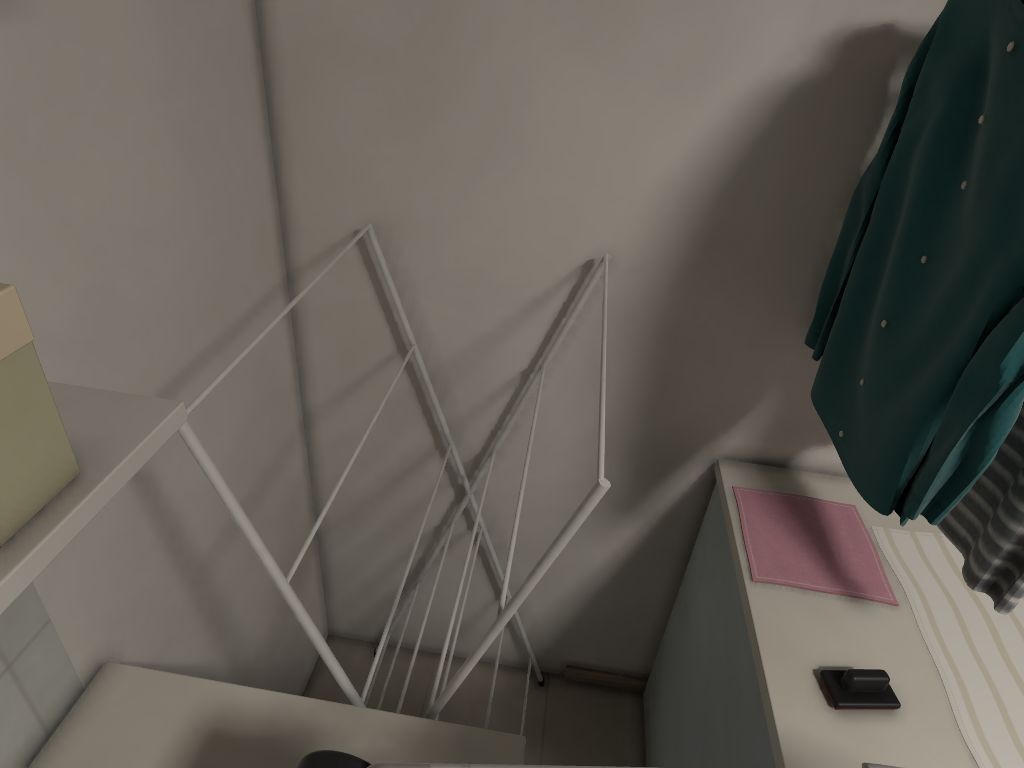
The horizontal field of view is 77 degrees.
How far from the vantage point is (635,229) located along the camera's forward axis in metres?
1.128

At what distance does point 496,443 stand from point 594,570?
475 millimetres

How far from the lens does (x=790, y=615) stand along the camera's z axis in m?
1.032

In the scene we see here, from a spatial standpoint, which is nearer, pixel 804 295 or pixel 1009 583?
pixel 1009 583

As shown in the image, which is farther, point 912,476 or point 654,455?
point 654,455

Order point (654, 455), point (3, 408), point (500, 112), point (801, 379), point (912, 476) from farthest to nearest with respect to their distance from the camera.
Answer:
point (654, 455) > point (801, 379) > point (500, 112) > point (912, 476) > point (3, 408)

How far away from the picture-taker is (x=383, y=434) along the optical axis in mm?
1454

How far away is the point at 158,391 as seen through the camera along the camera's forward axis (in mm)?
910

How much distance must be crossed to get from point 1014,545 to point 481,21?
1.037 m

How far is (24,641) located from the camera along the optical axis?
28.65 inches

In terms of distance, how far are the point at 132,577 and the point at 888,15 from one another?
4.413 feet

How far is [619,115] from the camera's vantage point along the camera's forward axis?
1032 mm

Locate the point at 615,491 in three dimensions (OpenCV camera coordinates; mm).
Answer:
(235, 244, 1454)

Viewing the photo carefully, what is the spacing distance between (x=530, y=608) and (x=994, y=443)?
49.54 inches

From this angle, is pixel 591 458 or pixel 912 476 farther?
pixel 591 458

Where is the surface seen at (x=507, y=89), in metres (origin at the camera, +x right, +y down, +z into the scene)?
(-0.007, -0.476, 1.033)

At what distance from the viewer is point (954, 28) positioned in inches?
31.66

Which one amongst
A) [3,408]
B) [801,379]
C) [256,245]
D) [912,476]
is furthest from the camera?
[801,379]

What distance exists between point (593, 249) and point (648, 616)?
3.315ft

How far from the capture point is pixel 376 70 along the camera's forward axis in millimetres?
1044

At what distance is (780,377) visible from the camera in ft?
4.085

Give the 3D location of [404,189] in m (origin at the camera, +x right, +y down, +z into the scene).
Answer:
(-0.192, -0.348, 1.144)

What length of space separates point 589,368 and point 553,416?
14.3cm
